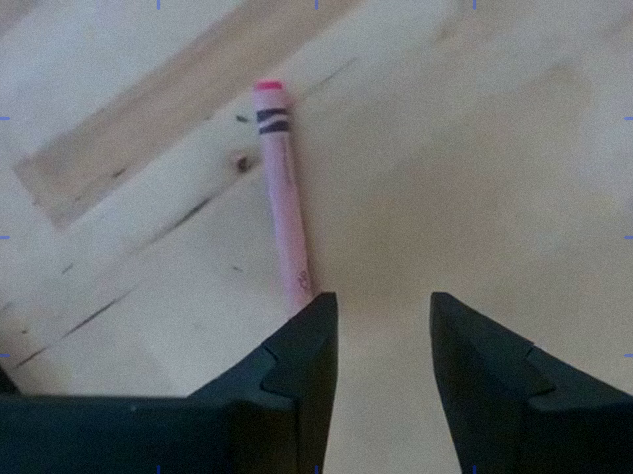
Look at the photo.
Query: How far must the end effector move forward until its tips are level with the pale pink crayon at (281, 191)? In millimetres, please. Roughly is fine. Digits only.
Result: 27
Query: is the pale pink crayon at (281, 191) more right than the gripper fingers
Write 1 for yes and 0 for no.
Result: 0
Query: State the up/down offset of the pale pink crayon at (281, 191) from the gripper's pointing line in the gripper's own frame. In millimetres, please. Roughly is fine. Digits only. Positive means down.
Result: -26
